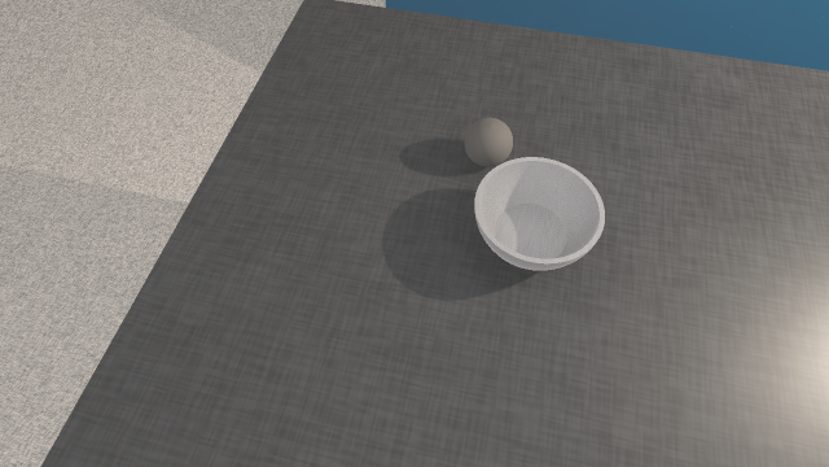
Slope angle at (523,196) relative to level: 55°
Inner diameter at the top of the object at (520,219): 8.5 cm
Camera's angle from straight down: 32°
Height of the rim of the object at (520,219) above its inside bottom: 3.5 cm
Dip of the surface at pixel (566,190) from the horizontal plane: 68°
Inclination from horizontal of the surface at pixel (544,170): 77°
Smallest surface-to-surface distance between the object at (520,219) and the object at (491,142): 2.0 cm
